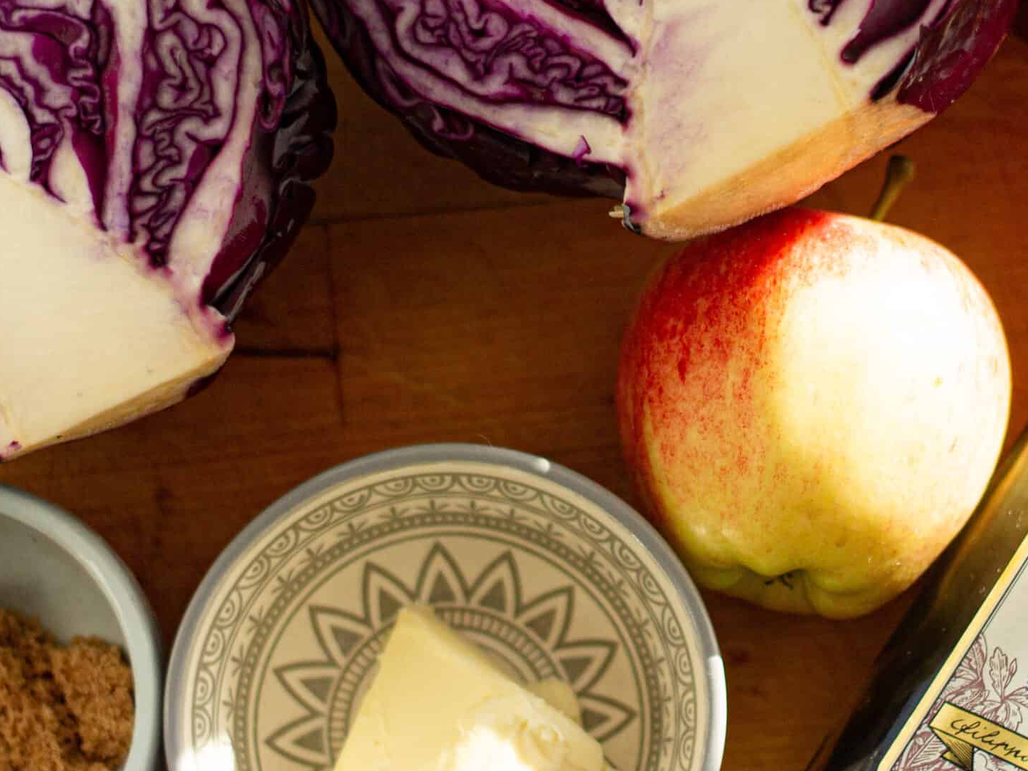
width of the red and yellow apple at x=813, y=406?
~7.5 cm
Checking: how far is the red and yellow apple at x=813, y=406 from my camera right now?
~38.8 cm
